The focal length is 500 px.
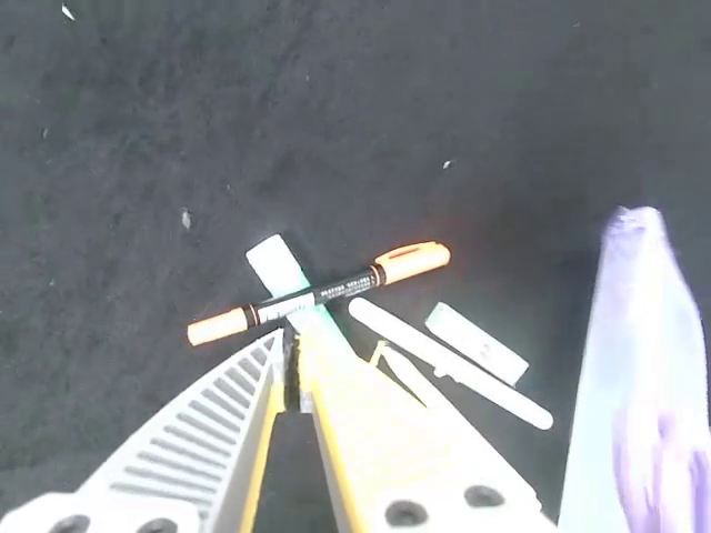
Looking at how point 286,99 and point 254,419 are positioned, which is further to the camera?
point 286,99

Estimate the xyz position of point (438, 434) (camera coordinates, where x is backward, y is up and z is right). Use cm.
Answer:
(-9.1, -3.1, 1.7)

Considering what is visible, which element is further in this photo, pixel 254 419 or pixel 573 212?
pixel 573 212

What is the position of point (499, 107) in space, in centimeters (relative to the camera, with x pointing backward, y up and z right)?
(-27.9, 8.4, 8.6)

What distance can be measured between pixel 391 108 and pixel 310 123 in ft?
0.146

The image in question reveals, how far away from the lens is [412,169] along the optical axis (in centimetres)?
27.7

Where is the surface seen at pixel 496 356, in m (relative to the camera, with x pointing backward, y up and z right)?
(-0.287, -0.055, 0.087)

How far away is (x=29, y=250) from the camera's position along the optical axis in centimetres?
25.3

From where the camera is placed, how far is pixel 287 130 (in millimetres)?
267

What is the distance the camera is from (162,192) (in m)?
0.260

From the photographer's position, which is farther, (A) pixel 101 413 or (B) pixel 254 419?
(A) pixel 101 413

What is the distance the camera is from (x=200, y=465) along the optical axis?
82 millimetres

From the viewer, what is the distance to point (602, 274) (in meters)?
0.290

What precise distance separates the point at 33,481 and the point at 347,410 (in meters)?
0.253

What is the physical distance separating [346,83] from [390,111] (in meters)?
0.028

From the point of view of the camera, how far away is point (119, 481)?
0.245 ft

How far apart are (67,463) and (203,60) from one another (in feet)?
0.738

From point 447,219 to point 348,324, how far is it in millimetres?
81

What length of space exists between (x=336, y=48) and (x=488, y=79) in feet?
0.277

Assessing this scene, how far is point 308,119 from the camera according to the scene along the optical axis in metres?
0.268

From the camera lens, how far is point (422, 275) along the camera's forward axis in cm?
28.2
